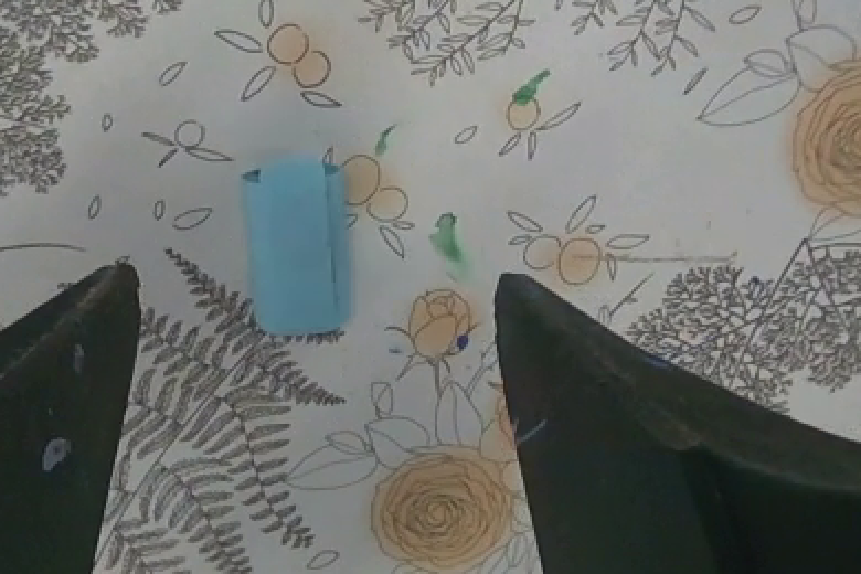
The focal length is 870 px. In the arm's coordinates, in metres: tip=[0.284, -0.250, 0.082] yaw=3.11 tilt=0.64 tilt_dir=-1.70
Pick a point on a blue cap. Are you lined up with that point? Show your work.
Blue cap: pixel (292, 197)
Spot straight below the gripper: (302, 210)
Error right in the image ≈ -0.002 m
Error up in the image ≈ 0.003 m
Image right, in the arm's axes = (cos(yaw), sin(yaw)) = (cos(3.11), sin(3.11)) = (-1.000, 0.032)
Image up, in the arm's axes = (-sin(yaw), cos(yaw)) = (-0.032, -1.000)
Move = error right * image right + error up * image up = -0.002 * (-1.000, 0.032) + 0.003 * (-0.032, -1.000) = (0.002, -0.003) m
New position = tip + move = (0.284, -0.250) + (0.002, -0.003) = (0.286, -0.253) m
Length of the move = sqrt(0.002^2 + (-0.003)^2) = 0.004 m
Lined up (within 0.02 m)? 0.004 < 0.02, so yes
